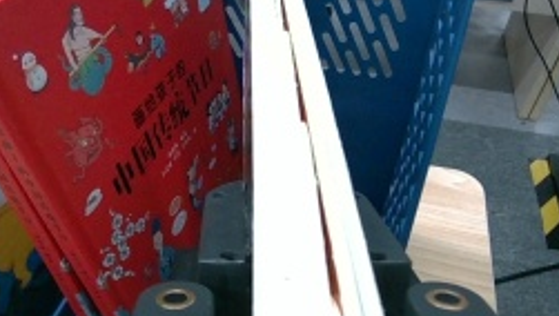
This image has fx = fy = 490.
[request] What's the 3D distance point column 455, row 185 to the page block near column 303, row 259? Tell me briefly.
[reply] Just about 16.2 inches.
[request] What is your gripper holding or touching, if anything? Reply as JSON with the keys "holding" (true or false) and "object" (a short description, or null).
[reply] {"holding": true, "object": "thin, bright white book-like item seen edge-on"}
[request] From this vantage point, how far off is point column 450, row 199? Tell me briefly.
[reply] Roughly 17.3 inches.
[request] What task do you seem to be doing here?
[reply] You seem to be putting a thin book-like item into a blue holder or taking it out.
[request] What depth does the camera see the page block near column 303, row 259 at? Answer in a sentence.
[reply] It's roughly 2.8 inches from the lens.
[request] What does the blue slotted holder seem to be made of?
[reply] It seems to be made of plastic.
